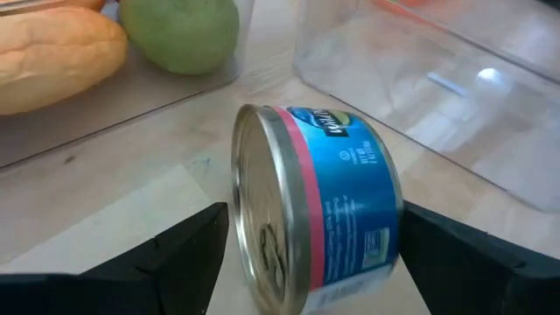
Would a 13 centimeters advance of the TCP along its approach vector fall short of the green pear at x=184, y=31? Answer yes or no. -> no
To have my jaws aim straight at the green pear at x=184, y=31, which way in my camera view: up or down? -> Camera frame says up.
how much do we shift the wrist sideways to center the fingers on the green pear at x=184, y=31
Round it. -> About 7 centimeters left.
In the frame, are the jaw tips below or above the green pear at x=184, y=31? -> The jaw tips appear below the green pear at x=184, y=31 in the frame.
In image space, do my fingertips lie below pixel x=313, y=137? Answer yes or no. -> Yes.
